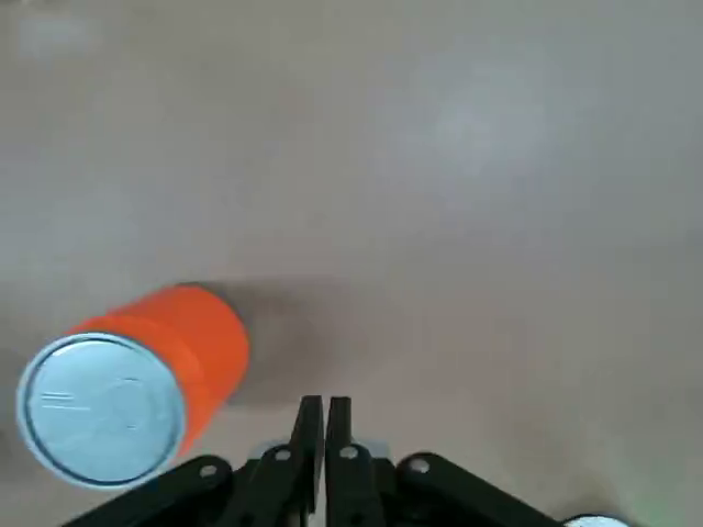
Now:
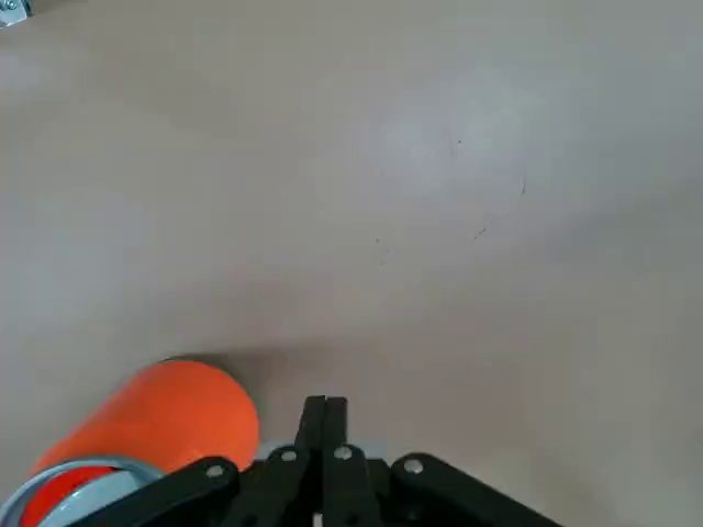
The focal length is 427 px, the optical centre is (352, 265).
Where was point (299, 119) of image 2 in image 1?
[308, 74]
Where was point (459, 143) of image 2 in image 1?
[453, 101]
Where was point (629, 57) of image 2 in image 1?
[626, 23]
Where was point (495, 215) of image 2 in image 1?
[485, 171]
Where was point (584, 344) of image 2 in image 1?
[566, 299]
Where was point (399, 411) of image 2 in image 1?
[385, 347]
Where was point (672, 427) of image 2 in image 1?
[651, 387]
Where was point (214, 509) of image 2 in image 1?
on the gripper
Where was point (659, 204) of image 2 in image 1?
[649, 168]
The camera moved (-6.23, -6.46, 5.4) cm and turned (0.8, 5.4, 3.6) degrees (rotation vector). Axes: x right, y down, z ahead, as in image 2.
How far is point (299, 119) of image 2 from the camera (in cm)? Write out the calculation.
In image 1: (308, 74)
Lens distortion: small
Corrected for the turn = (308, 74) rotated by (-0.8, -5.4, -3.6) degrees = (255, 83)
Disparity in x = 255 − 299 = -44 px
Pixels from centre = 255 − 352 = -97 px
Depth = (focal length × move right − pixels from centre × move ahead) / disparity = (427 × (-6.23) − (-97) × 5.4) / (-44) = (-2660.21 − (-523.8)) / (-44) = -2136.41 / (-44) = 48.6 cm
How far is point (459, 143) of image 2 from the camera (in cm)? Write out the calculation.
In image 1: (453, 101)
Lens distortion: small
Corrected for the turn = (453, 101) rotated by (-0.8, -5.4, -3.6) degrees = (401, 106)
Disparity in x = 401 − 459 = -58 px
Pixels from centre = 401 − 352 = 49 px
Depth = (focal length × move right − pixels from centre × move ahead) / disparity = (427 × (-6.23) − 49 × 5.4) / (-58) = (-2660.21 − 264.6) / (-58) = -2924.81 / (-58) = 50.4 cm
